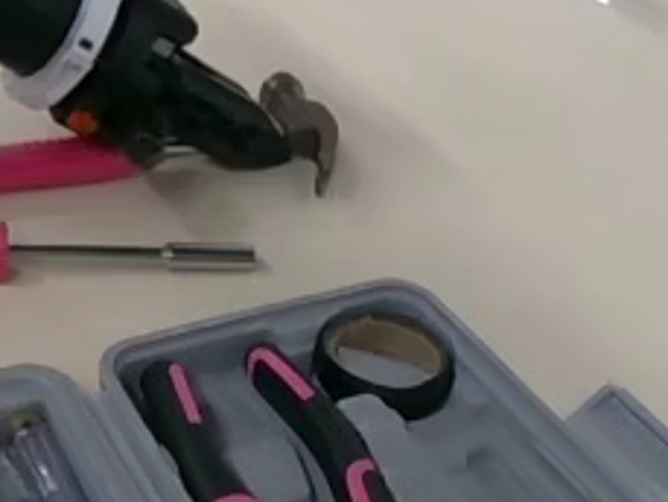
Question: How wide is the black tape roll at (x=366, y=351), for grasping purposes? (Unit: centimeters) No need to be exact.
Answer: Approximately 4 centimeters.

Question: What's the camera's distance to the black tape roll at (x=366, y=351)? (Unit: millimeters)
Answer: 366 millimeters, roughly.

